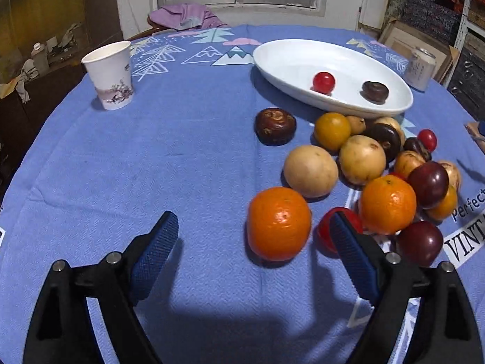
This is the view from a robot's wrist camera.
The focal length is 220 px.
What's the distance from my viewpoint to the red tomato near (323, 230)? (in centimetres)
13 centimetres

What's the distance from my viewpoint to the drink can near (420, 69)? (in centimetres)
32 centimetres

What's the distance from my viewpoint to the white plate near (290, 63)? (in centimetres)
34 centimetres

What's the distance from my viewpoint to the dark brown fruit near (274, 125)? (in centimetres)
21 centimetres

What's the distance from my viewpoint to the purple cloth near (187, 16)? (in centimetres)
90 centimetres

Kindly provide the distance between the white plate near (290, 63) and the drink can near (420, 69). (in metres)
0.29 metres

